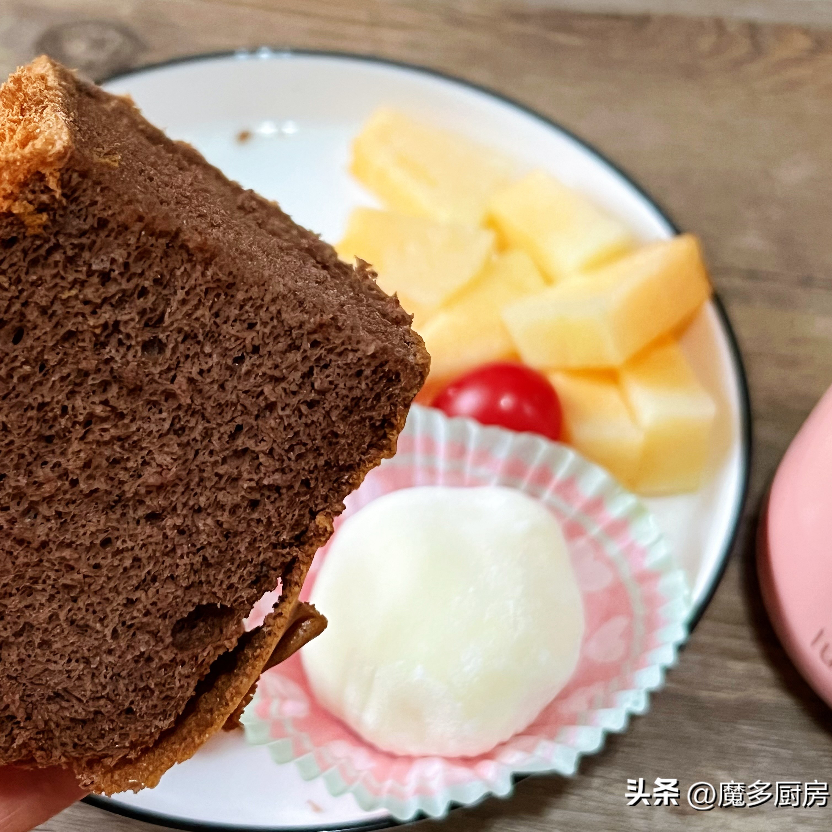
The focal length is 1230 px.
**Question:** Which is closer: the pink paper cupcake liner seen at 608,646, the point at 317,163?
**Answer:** the pink paper cupcake liner seen at 608,646

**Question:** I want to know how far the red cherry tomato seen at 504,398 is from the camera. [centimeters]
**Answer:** about 25.7 centimeters

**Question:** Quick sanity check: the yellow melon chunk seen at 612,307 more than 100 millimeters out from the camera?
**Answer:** yes

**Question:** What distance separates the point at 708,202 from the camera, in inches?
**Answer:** about 11.6 inches

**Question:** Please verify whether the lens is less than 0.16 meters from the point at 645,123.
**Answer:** no

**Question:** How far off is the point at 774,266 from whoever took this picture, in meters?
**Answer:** about 0.284 meters

